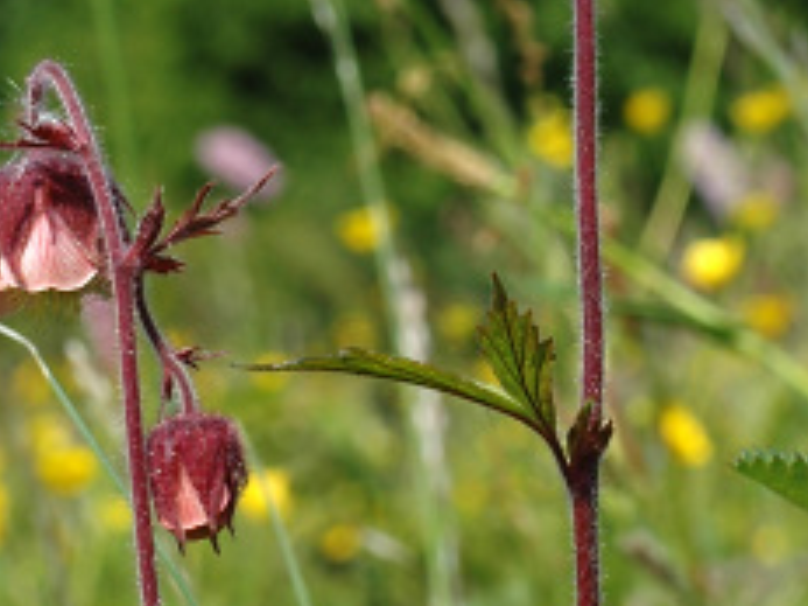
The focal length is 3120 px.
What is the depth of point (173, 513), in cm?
33.3
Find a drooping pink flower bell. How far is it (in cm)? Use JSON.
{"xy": [36, 229], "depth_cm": 33.2}
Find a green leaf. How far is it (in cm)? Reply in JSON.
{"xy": [407, 376], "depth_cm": 30.5}
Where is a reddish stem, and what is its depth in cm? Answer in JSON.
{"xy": [585, 295], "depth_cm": 31.8}
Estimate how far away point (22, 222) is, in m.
0.33
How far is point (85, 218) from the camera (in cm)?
33.4
